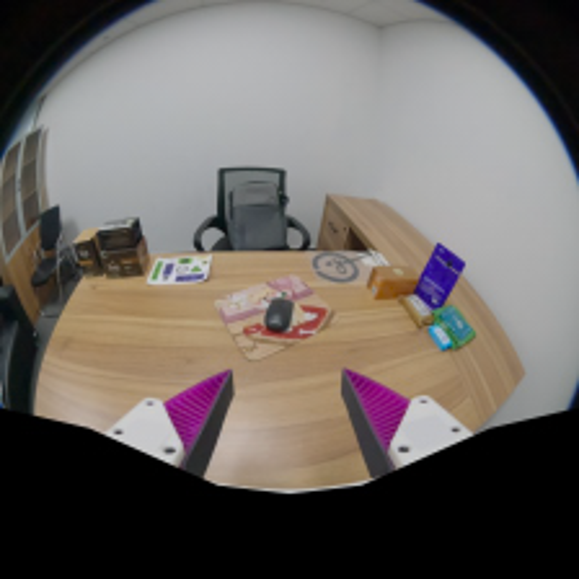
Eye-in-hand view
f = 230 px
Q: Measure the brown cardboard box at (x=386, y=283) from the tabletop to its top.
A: 78 millimeters
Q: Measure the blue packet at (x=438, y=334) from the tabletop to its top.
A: 24 millimeters
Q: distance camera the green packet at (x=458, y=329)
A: 541 millimeters
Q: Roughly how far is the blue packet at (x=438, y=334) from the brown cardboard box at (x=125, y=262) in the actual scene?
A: 938 millimeters
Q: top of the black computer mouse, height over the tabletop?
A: 28 millimeters
